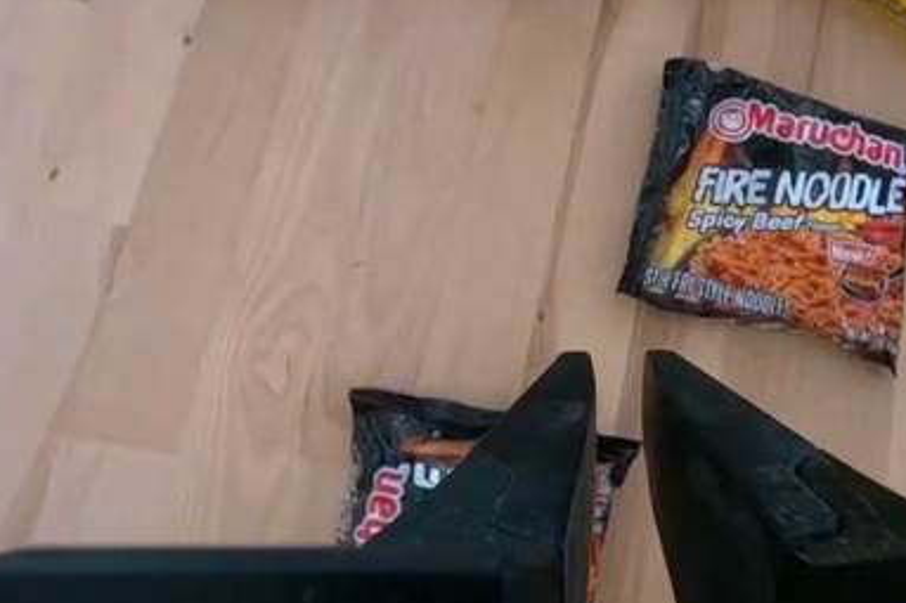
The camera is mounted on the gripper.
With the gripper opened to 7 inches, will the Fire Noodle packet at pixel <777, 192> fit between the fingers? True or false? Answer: True.
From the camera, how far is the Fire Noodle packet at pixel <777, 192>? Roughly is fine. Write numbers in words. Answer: Fourteen inches.
